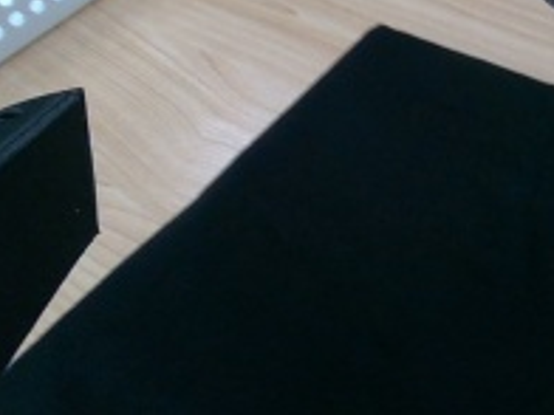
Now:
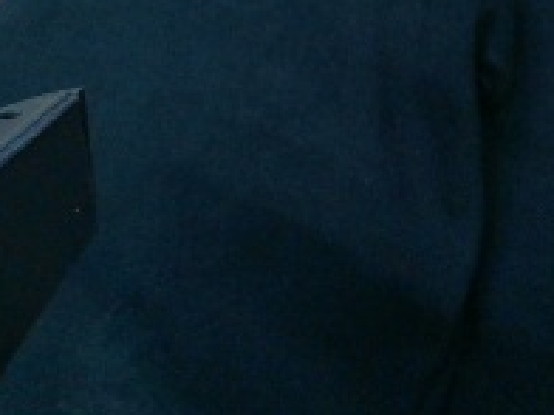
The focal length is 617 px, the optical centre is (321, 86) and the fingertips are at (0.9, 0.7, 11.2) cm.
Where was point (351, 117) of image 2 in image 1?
[508, 253]
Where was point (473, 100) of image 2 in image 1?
out of view
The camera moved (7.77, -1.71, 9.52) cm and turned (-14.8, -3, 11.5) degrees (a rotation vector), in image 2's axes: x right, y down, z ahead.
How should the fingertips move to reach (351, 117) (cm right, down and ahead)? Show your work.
Match in image 1: (508, 253)
Lens distortion: small
Corrected for the turn = (508, 253) rotated by (14.8, 3, -11.5) degrees = (552, 49)
Disparity in x = 552 − 351 = 201 px
Pixels from centre = 552 − 321 = 231 px
Depth = (focal length × move right − pixels from centre × move ahead) ÷ disparity = (617 × 7.77 − 231 × 9.52) ÷ 201 = (4794.09 − 2199.12) ÷ 201 = 2594.97 ÷ 201 = 12.9 cm
Right of the camera = (x − centre x) × depth ÷ focal length = (351 − 321) × 12.9 ÷ 617 = 0.6 cm
Down from the camera = (y − centre y) × depth ÷ focal length = (117 − 86) × 12.9 ÷ 617 = 0.6 cm
From the fingertips = (right, down, depth) − fingertips = (0.6, 0.6, 12.9) − (0.9, 0.7, 11.2) = (-0.3, -0.1, 1.7) cm
Would the fingertips close on that exact spot? no
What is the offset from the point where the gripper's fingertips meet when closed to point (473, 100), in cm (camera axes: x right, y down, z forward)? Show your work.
Match in image 1: out of view, so can't triangulate
Depth ≈ 12.1 cm
Right of the camera = (x − centre x) × depth ÷ focal length = (473 − 321) × 12.1 ÷ 617 = 3.0 cm
Down from the camera = (y − centre y) × depth ÷ focal length = (100 − 86) × 12.1 ÷ 617 = 0.3 cm
From the fingertips = (right, down, depth) − fingertips = (3.0, 0.3, 12.1) − (0.9, 0.7, 11.2) = (2.1, -0.4, 0.9) cm
Would the fingertips close on that exact spot? maybe
